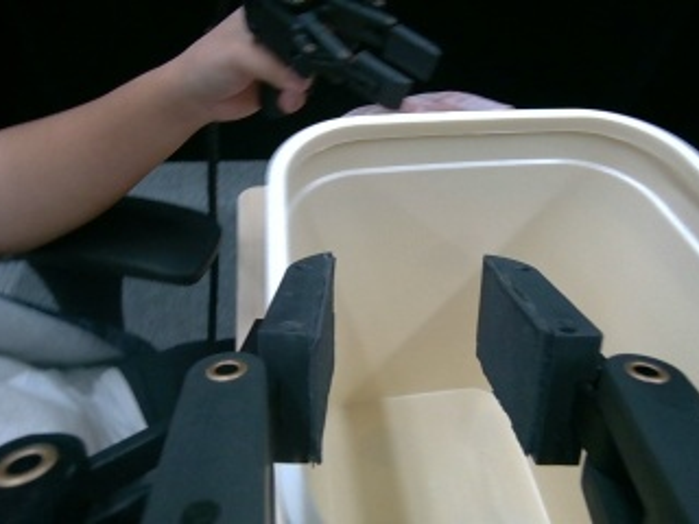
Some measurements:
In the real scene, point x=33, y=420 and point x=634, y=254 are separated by 0.392 m, point to point.
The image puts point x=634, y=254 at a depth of 0.213 m.
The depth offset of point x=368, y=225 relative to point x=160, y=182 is -1.351 m.
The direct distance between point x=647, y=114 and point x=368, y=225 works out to 1.785 m.
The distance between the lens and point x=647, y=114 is 1.601 m.
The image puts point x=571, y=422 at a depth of 0.075 m.
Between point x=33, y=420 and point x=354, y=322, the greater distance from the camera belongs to point x=33, y=420.
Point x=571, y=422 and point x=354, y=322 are 0.206 m apart.
